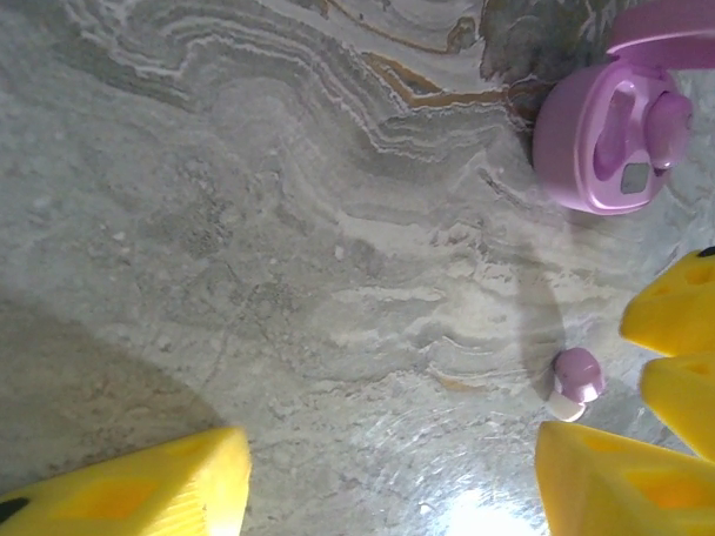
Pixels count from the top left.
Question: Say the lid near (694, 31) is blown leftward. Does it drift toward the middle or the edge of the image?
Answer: the middle

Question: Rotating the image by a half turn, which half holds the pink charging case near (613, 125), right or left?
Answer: left

